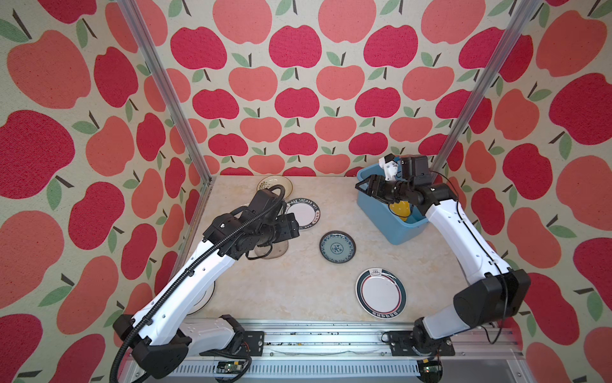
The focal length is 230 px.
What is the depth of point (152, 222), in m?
0.84
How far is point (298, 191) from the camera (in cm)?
118.4
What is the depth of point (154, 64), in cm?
81.5
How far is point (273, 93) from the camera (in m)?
0.94
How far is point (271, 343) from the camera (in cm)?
76.7
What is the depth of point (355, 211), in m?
1.10
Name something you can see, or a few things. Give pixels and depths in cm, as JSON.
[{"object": "blue floral small plate", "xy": [336, 247], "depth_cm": 97.6}, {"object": "green red rim plate", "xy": [381, 293], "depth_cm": 85.9}]
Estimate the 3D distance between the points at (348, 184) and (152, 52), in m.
0.96
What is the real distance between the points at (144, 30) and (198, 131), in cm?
39.3
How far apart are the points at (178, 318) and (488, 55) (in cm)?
119.7
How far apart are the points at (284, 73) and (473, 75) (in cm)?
71.1
